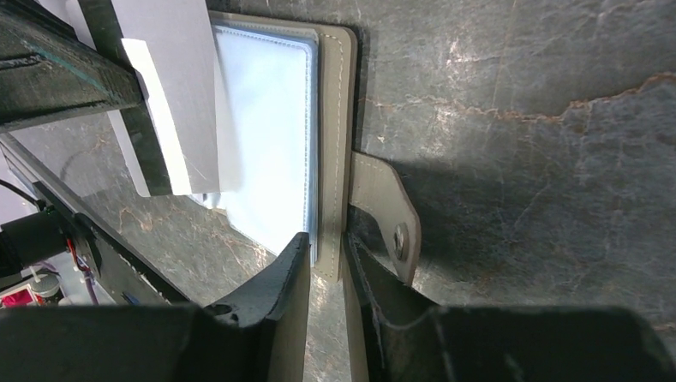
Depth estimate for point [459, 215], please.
11.7 cm.
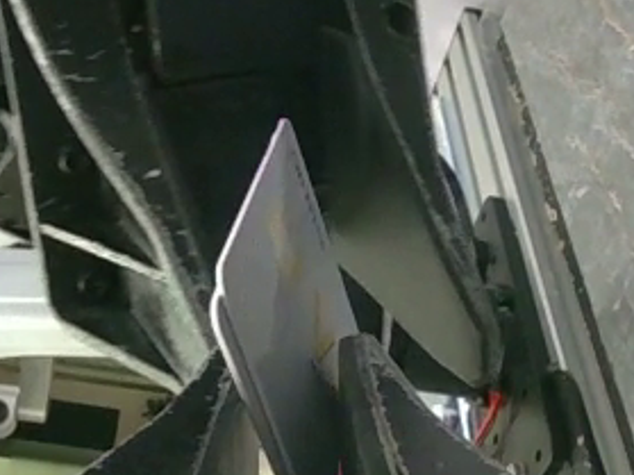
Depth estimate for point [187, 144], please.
21.2 cm.
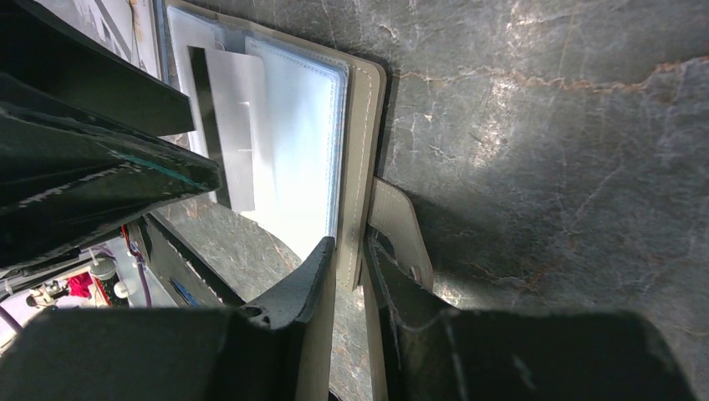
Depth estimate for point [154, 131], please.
18.3 cm.
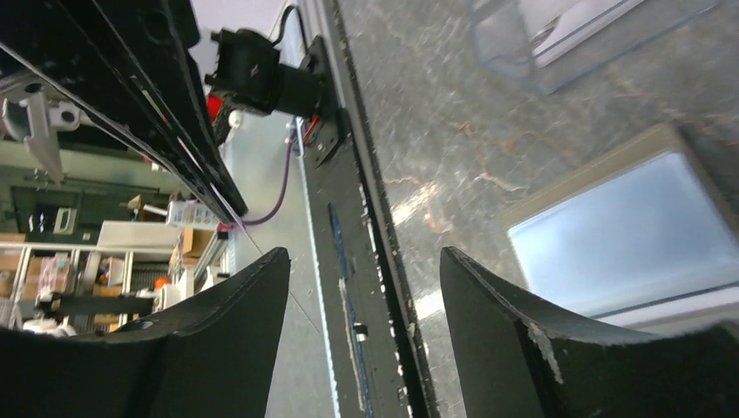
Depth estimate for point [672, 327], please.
17.3 cm.
